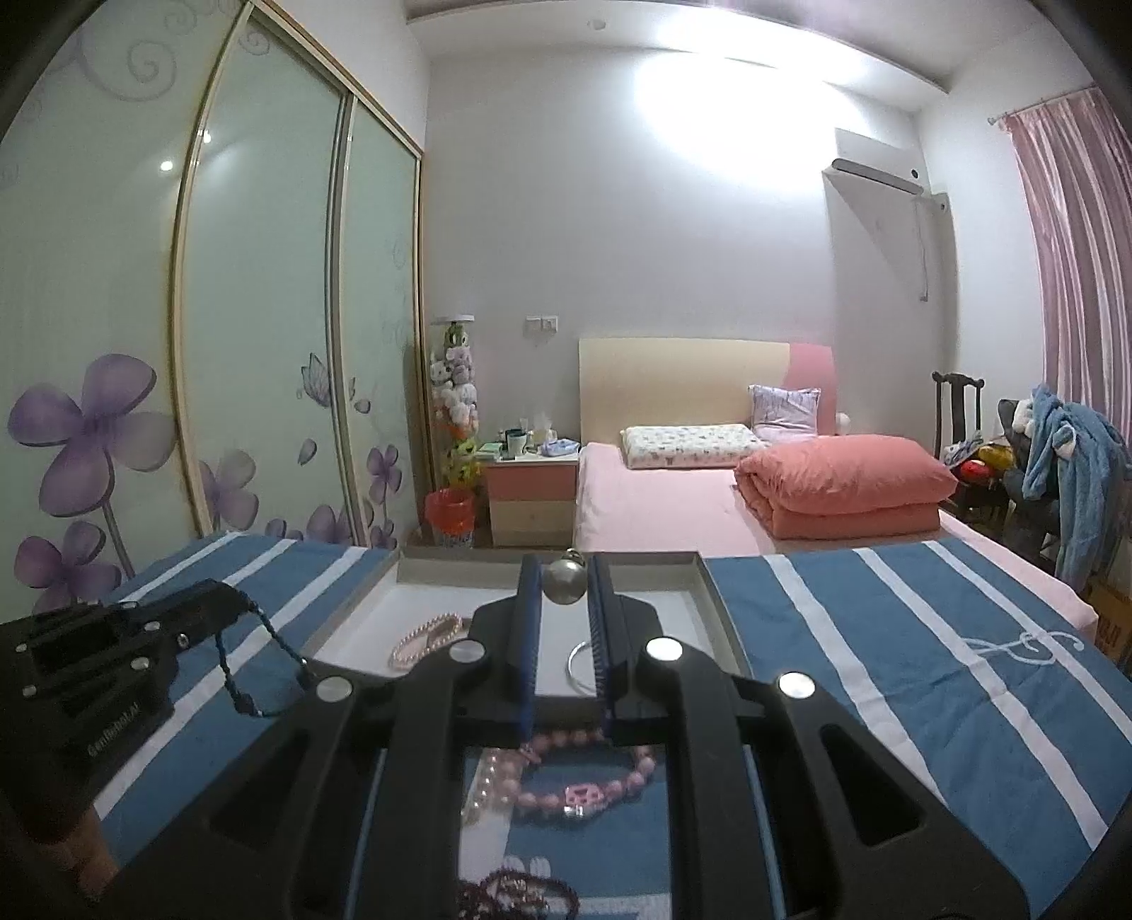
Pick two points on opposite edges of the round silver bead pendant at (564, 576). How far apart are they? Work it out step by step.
Physical size ≈ 1.3 cm
Endpoints: (552, 561), (580, 598)
Apparent size = √((580 - 552)² + (598 - 561)²) = 46 px
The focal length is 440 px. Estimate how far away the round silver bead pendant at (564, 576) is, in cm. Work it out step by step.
Depth = focal length × physical size / apparent size = 440 × 1.3 / 46 = 12.4 cm
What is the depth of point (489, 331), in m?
2.310
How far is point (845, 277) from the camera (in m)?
2.087
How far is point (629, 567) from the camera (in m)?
0.437
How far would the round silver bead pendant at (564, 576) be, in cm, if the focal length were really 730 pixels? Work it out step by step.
Depth = focal length × physical size / apparent size = 730 × 1.3 / 46 = 20.6 cm
